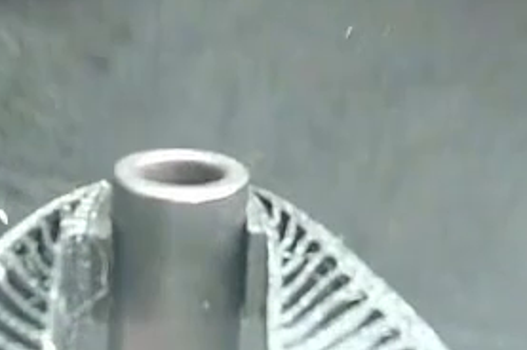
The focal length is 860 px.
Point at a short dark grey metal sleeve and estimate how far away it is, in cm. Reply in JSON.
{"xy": [177, 288], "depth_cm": 11.3}
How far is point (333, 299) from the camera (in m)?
0.10
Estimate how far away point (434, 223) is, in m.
0.25
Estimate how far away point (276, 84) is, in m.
0.25
